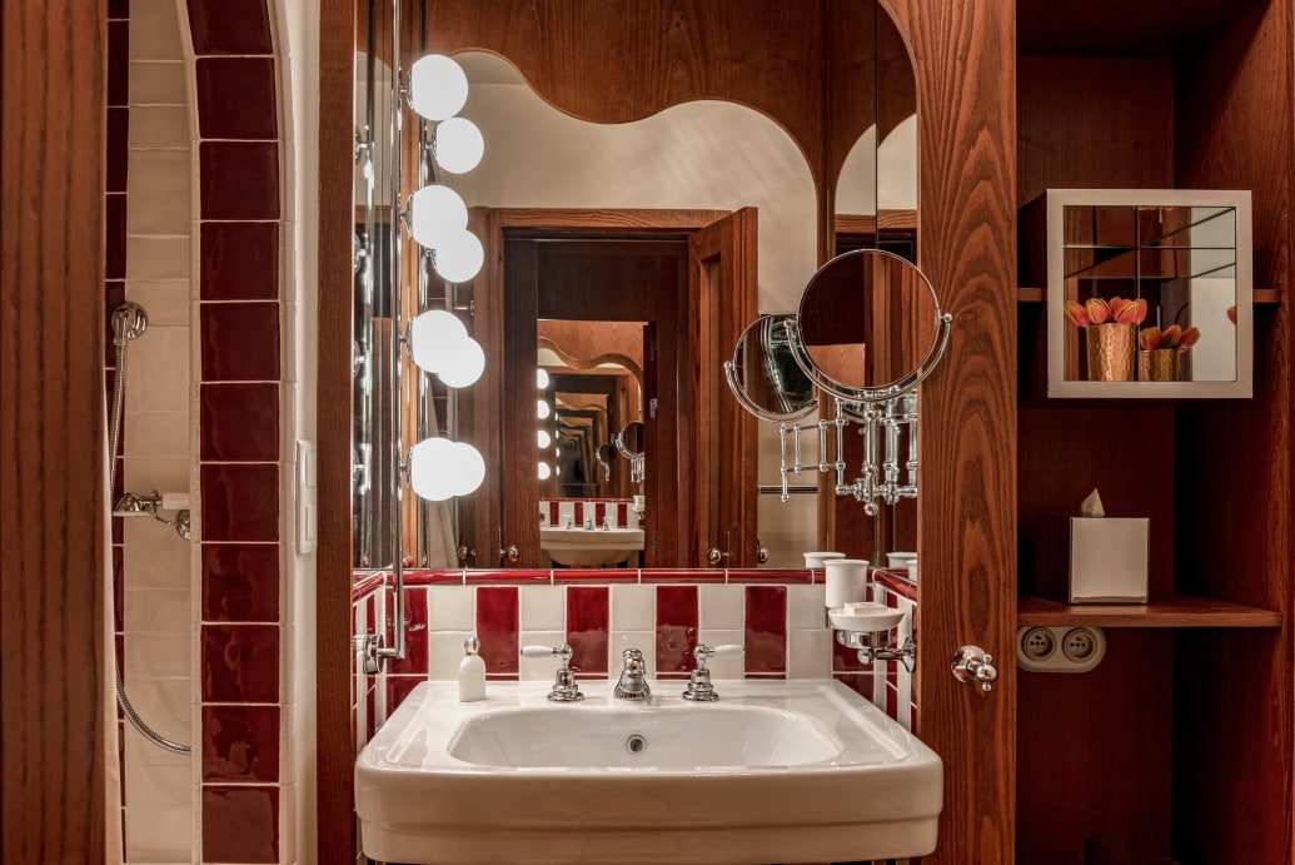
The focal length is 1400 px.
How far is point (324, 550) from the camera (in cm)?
179.3
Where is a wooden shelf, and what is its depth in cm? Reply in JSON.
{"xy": [1144, 612], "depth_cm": 179.4}
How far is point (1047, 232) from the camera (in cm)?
180.5
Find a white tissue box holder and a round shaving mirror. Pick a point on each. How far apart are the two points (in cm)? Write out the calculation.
White tissue box holder: at (1094, 558), depth ≈ 183.7 cm
Round shaving mirror: at (867, 327), depth ≈ 188.7 cm
Difference across the image ≈ 42.3 cm
Depth difference = 188.7 − 183.7 = 5.0 cm
Straight-line distance = √(difference across the image² + depth difference²) = √(42.3² + 5.0²) = 42.6 cm
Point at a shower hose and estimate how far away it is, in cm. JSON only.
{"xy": [115, 437], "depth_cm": 195.5}
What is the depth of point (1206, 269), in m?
1.80
